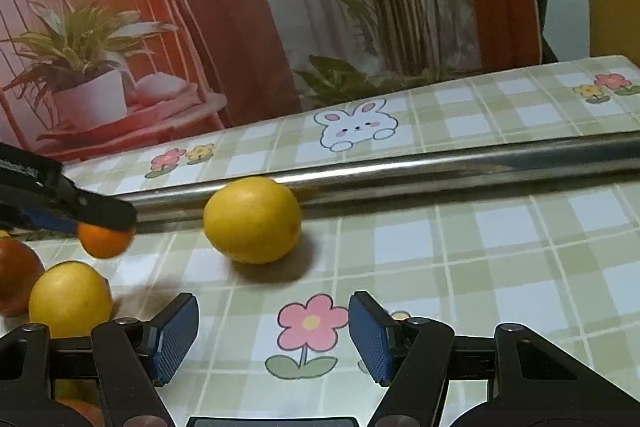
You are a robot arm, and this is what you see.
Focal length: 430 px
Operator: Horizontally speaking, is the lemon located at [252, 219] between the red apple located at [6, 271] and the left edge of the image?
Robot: no
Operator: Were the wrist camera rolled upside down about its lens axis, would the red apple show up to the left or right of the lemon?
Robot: right
